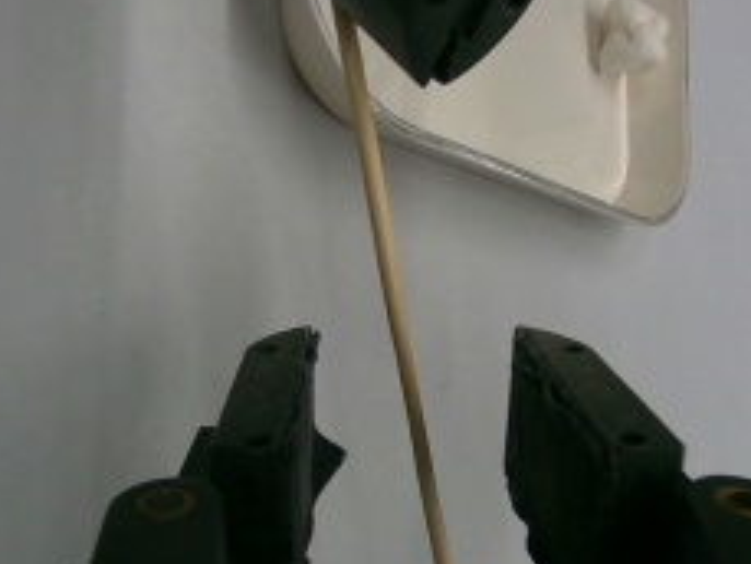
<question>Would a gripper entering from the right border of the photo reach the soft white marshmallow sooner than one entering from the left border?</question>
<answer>Yes</answer>
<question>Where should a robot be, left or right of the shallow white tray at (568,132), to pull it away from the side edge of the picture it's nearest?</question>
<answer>Left</answer>
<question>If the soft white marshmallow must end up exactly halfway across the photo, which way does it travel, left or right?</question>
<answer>Left</answer>
